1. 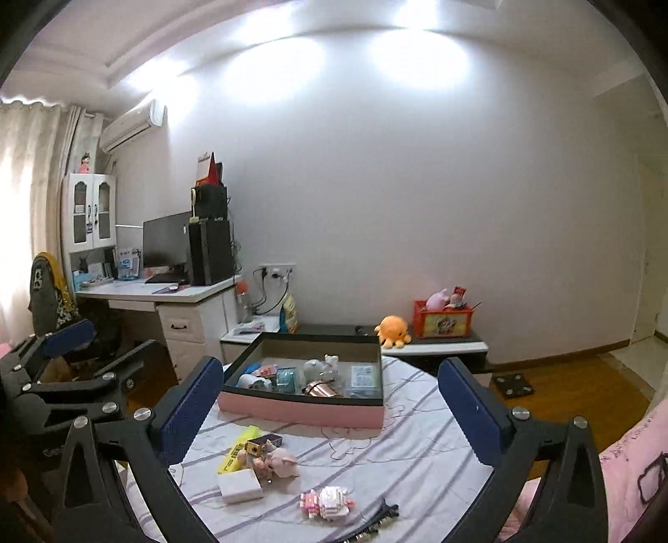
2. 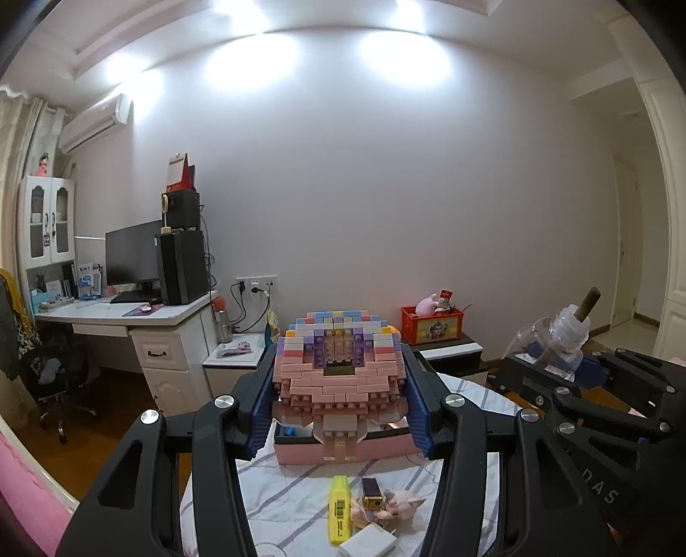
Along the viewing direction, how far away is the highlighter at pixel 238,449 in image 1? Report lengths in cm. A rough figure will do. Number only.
28
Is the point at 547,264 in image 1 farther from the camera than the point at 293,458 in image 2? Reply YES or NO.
YES
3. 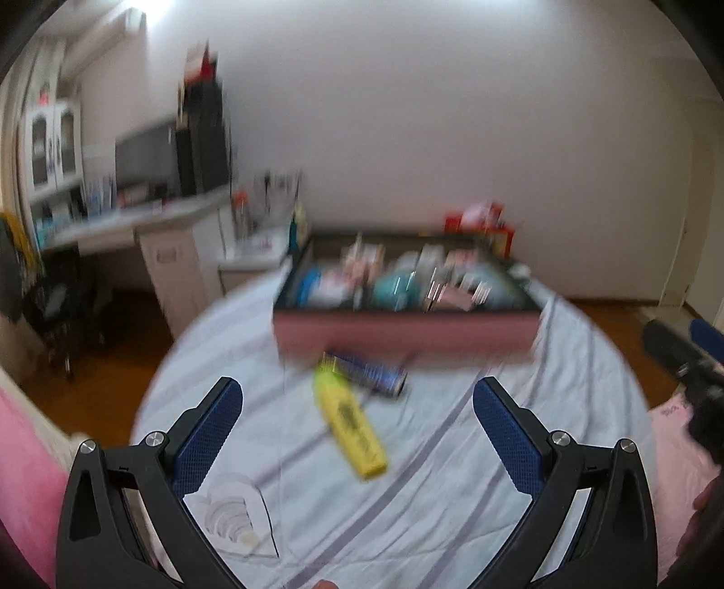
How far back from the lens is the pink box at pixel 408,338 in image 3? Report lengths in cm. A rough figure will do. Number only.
26
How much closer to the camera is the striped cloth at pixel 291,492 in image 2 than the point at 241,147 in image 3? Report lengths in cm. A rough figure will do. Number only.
95
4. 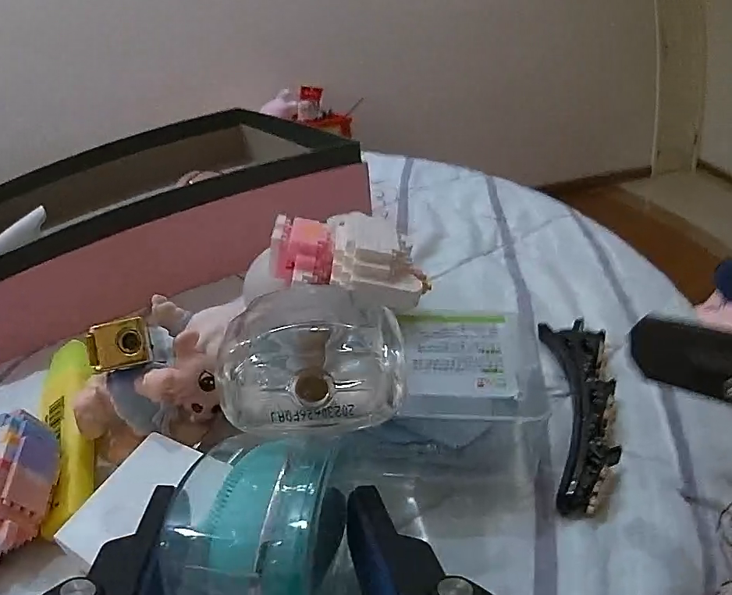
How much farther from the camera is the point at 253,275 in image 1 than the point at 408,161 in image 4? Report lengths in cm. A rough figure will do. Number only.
119
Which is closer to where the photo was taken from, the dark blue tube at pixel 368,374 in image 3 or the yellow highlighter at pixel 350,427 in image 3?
yellow highlighter
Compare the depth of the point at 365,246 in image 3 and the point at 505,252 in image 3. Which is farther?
point at 505,252 in image 3
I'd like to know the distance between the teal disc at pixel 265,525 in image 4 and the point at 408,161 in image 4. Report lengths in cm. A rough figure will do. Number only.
38
